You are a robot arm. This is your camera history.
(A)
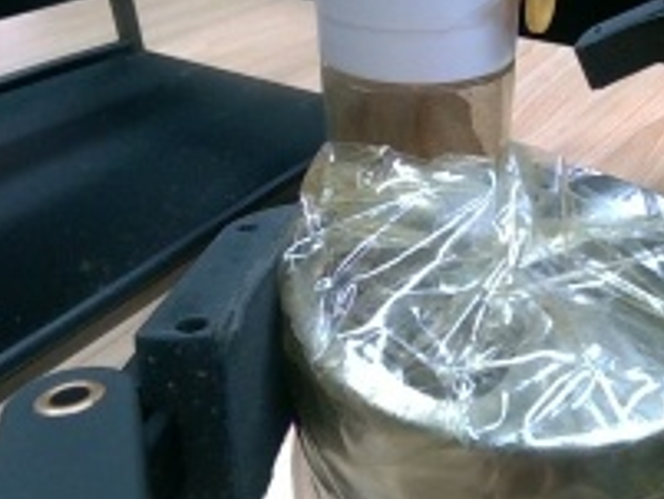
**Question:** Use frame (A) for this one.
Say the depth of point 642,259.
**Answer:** 81mm

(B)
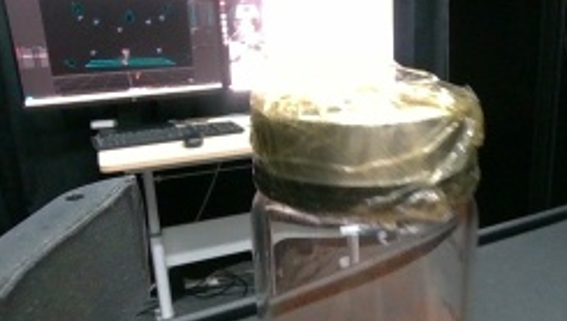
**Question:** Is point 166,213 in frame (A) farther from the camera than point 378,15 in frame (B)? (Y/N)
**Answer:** N

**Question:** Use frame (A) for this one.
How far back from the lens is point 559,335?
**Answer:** 71mm

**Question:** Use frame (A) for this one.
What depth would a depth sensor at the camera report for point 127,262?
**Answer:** 294mm

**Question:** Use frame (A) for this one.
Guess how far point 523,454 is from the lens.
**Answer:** 63mm

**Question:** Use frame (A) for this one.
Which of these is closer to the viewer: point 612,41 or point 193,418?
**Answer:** point 193,418

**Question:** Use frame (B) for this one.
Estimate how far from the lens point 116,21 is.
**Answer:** 1611mm

